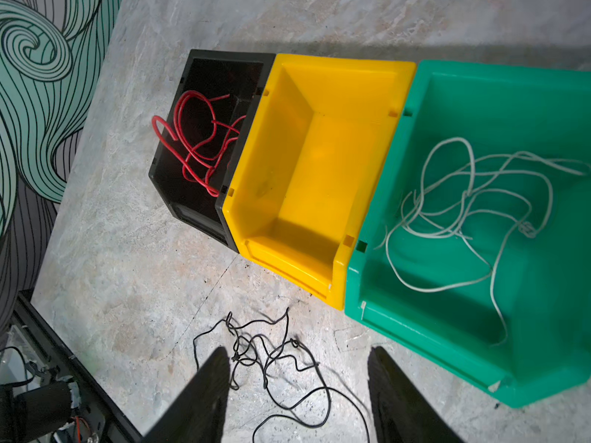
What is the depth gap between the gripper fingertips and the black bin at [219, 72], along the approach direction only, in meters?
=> Estimated 0.258 m.
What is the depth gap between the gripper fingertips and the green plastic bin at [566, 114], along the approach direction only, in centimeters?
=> 8.6 cm or so.
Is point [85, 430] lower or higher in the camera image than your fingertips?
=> Point [85, 430] is lower in the camera image.
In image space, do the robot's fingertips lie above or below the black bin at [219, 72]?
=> The robot's fingertips appear below the black bin at [219, 72] in the picture.
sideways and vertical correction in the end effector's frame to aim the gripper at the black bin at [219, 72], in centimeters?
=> The in-plane displacement from the gripper axis to the black bin at [219, 72] amounts to 8.4 cm left and 9.8 cm up.
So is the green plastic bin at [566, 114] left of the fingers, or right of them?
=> That's right.
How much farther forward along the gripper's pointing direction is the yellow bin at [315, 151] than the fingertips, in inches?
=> 8.5 in or so.
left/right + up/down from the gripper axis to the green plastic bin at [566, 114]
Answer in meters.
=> It's 0.153 m right and 0.074 m up in the gripper's frame.
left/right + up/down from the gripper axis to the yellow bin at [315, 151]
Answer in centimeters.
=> The in-plane displacement from the gripper axis to the yellow bin at [315, 151] amounts to 2.3 cm right and 2.5 cm up.
